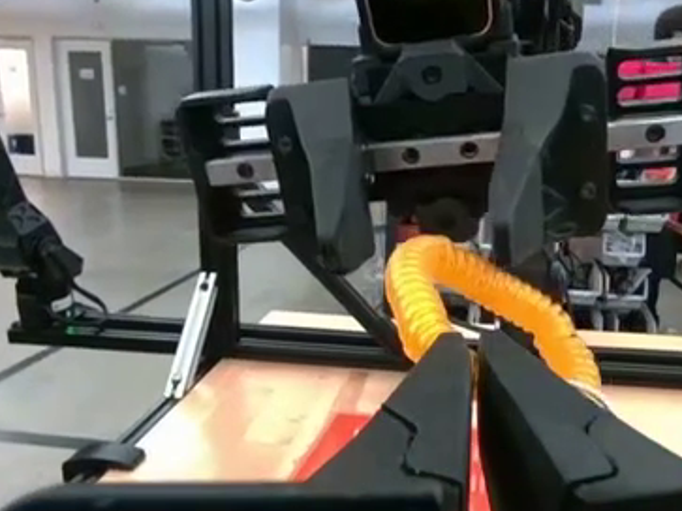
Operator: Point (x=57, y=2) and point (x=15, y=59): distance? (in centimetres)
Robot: Straight line: 53.3 cm.
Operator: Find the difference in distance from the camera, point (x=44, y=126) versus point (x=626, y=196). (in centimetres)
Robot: by 480.6 cm
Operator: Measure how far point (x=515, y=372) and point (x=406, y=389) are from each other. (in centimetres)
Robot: The distance is about 1.6 cm.
